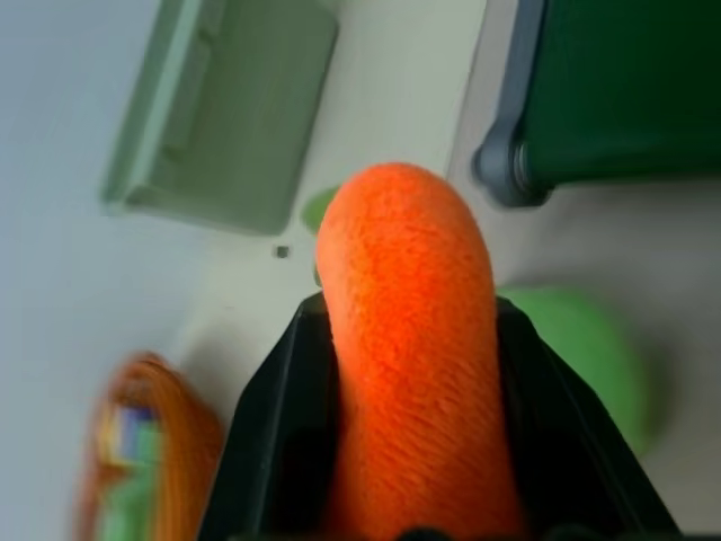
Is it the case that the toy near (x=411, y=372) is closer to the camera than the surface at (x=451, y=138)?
Yes.
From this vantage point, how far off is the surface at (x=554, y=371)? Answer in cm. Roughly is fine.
7 centimetres.
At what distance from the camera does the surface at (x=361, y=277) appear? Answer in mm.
69 millimetres.
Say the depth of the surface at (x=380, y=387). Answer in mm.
62 millimetres.
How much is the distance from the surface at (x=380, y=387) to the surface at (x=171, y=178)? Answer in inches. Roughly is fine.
12 inches.
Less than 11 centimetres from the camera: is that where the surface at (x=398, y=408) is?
Yes.
